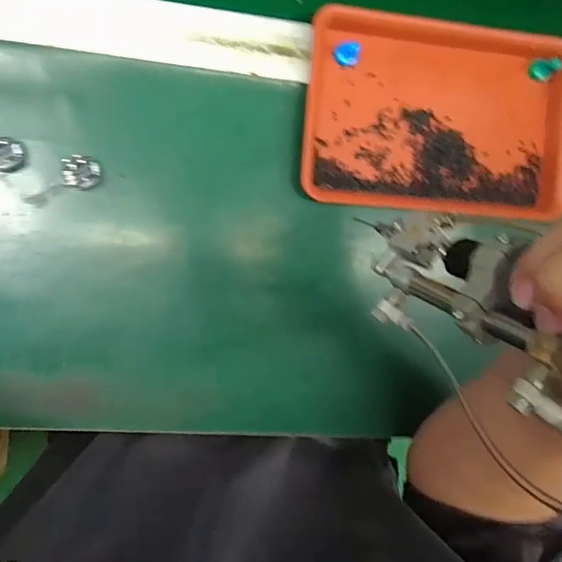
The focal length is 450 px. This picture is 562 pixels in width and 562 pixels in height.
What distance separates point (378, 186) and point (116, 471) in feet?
0.994

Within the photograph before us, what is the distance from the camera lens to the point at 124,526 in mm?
301

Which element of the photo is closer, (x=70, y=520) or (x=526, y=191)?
(x=70, y=520)

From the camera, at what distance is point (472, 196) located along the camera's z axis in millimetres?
412

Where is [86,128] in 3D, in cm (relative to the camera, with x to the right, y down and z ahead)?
(-15.6, -12.3, 34.0)

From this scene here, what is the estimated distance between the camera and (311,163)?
36.1cm

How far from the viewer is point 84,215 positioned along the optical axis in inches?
13.72

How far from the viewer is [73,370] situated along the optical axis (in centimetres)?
35.7

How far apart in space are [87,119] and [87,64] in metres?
0.042

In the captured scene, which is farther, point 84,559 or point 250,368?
point 250,368

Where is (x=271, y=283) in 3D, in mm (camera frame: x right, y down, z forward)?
(-9, -1, 400)

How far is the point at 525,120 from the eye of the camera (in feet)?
1.355

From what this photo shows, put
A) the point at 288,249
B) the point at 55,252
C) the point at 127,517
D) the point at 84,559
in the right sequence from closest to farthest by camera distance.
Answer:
1. the point at 84,559
2. the point at 127,517
3. the point at 55,252
4. the point at 288,249

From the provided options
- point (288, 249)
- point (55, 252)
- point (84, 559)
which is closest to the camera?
point (84, 559)

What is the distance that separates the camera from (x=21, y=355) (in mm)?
346

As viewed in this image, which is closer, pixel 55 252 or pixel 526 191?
pixel 55 252

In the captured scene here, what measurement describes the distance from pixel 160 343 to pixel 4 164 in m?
0.185

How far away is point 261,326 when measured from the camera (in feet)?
1.316

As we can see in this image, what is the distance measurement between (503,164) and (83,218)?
1.199ft

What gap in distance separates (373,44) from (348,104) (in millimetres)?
53

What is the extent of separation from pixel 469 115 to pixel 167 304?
0.310 m

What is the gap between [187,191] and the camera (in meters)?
0.374

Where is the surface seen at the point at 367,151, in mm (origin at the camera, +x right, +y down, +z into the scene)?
(73, -112, 385)
